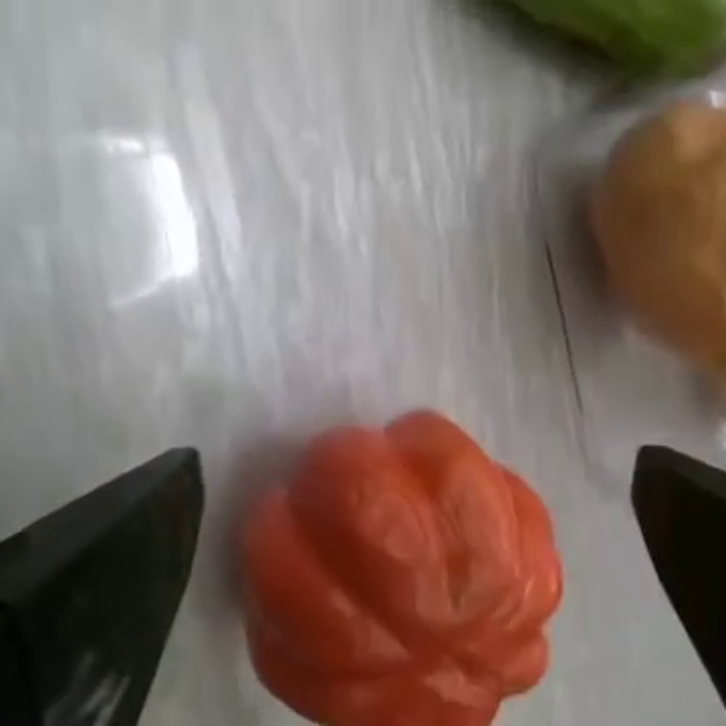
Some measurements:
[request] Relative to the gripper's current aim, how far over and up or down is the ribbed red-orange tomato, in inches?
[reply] Left 0.0 in / down 1.4 in
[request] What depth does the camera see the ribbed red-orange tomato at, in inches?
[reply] Around 5.5 in
